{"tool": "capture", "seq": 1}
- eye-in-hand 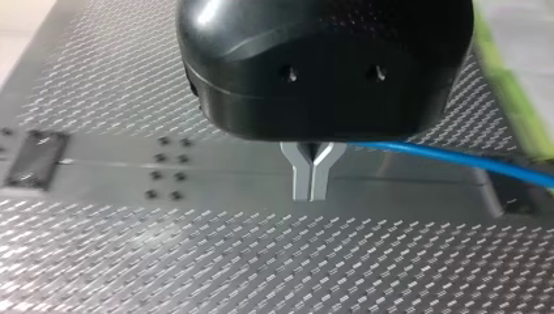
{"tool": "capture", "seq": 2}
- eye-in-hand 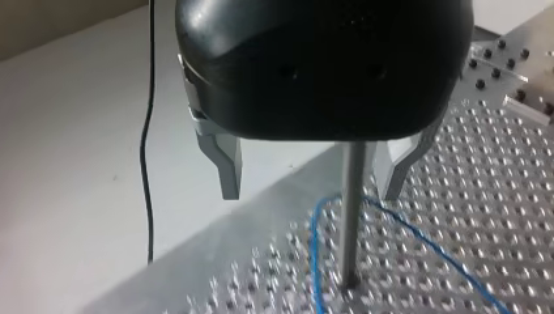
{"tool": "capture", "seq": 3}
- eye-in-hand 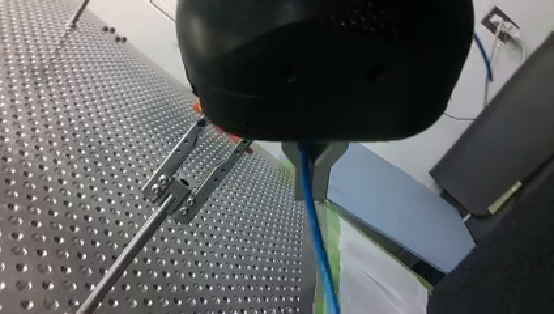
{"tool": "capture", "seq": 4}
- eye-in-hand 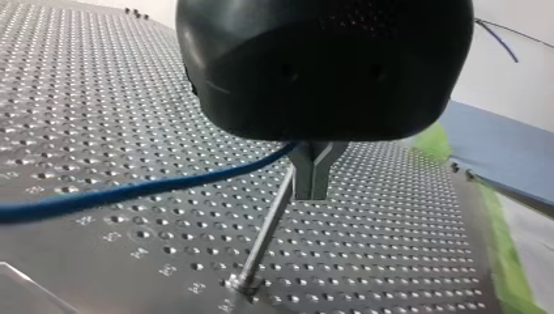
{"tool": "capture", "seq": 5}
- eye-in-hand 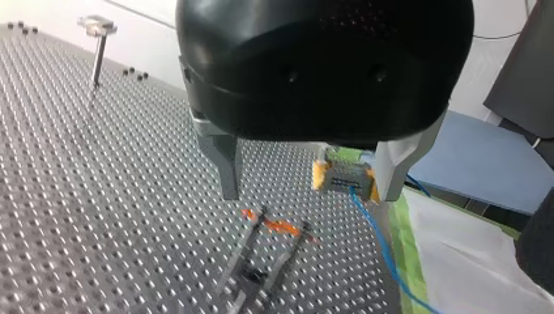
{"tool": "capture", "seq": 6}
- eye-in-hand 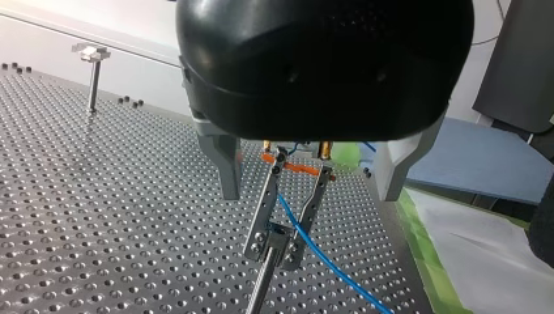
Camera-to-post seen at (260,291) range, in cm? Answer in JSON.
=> {"result_cm": 22.6}
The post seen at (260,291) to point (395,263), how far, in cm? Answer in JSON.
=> {"result_cm": 30.9}
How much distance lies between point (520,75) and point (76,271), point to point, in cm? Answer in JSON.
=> {"result_cm": 138.0}
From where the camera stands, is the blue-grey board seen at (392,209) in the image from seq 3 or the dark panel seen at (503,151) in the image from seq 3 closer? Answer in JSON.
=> {"result": "blue-grey board"}
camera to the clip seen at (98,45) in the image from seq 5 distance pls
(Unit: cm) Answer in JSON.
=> {"result_cm": 68.4}
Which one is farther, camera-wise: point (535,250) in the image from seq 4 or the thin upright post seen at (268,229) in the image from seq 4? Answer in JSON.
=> {"result": "point (535,250) in the image from seq 4"}
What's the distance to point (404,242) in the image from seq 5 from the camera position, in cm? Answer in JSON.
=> {"result_cm": 60.7}
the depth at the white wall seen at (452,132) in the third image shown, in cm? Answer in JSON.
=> {"result_cm": 148.6}
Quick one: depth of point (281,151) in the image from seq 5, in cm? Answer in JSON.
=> {"result_cm": 74.7}
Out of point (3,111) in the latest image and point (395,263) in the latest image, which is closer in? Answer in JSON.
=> {"result": "point (395,263) in the latest image"}
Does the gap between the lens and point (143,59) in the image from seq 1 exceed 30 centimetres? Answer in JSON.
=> {"result": true}
